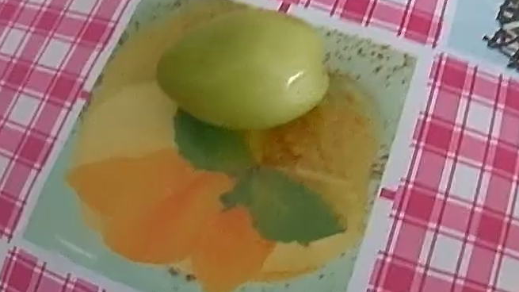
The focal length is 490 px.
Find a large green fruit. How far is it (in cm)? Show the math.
Location: (253, 67)
Endpoints: (170, 97), (323, 45)
Apparent size = √((323 − 170)² + (97 − 45)²) = 162 px
Physical size ≈ 4.9 cm
Distance = focal length × physical size ÷ apparent size = 490 × 4.9 ÷ 162 = 14.8 cm
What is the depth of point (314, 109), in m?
0.167
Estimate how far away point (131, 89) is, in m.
0.165
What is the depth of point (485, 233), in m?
0.159
